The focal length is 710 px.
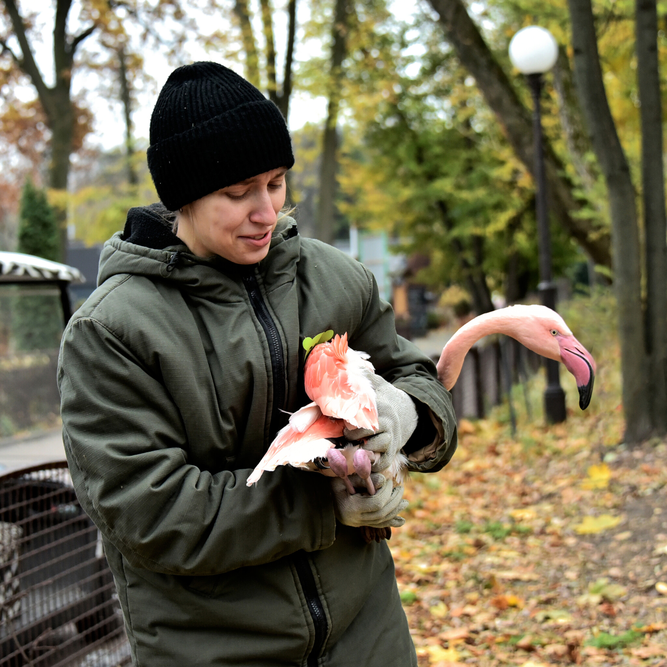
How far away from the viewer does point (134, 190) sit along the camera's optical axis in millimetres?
18484

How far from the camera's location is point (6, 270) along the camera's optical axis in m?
5.55

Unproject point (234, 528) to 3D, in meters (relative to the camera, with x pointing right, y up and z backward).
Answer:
(-0.22, -0.43, -1.57)

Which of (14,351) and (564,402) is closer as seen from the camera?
(564,402)

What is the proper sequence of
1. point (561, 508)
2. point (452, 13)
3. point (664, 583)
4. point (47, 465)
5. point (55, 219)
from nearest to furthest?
point (47, 465) < point (664, 583) < point (561, 508) < point (452, 13) < point (55, 219)

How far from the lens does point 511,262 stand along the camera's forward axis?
67.0 ft

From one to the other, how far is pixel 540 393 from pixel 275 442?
930cm

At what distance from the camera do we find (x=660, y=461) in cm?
625

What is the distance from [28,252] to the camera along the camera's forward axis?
1756 cm

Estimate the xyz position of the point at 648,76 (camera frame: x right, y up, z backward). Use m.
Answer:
(3.03, 2.47, -6.79)

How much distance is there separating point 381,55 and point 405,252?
6910 millimetres

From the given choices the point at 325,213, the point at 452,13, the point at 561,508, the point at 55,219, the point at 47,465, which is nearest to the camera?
the point at 47,465

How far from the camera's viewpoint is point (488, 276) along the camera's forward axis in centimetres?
2178

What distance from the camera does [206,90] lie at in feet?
5.68

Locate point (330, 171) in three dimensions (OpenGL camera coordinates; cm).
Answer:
(-6, 329, -1433)

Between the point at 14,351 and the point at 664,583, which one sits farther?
the point at 14,351

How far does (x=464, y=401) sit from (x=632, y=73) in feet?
19.1

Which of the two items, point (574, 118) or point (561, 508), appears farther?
point (574, 118)

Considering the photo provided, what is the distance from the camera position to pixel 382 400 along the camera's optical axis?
1730 millimetres

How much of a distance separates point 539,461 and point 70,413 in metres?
6.91

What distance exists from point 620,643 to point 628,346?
362 cm

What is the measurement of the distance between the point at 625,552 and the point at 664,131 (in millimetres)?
8995

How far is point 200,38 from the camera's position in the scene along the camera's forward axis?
14.7 m
